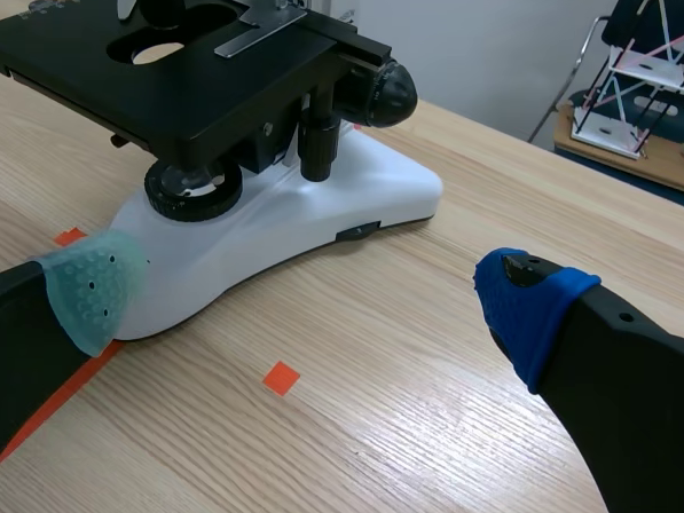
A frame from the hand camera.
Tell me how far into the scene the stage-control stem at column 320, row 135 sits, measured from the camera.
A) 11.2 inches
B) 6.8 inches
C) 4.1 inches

A

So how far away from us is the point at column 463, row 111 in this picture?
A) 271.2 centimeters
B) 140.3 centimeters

B

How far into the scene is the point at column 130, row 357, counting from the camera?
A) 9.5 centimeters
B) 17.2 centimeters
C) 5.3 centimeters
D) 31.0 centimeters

D

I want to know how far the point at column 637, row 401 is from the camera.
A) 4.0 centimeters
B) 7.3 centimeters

B

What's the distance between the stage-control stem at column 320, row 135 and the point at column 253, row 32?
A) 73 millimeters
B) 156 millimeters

A

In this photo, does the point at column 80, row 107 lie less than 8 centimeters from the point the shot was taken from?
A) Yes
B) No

B

